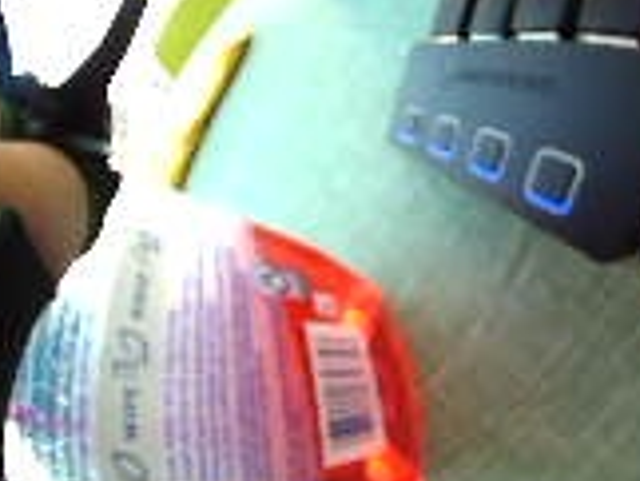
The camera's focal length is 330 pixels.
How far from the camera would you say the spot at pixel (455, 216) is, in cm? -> Approximately 10.0 cm.
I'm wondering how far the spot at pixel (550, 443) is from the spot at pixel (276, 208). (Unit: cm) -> Approximately 16.6 cm.
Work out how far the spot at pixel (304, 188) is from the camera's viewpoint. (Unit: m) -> Approximately 0.168 m.
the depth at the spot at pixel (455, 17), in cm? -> Approximately 8.0 cm.
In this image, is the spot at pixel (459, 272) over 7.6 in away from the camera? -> Nope.
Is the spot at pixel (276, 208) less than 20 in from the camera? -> Yep.
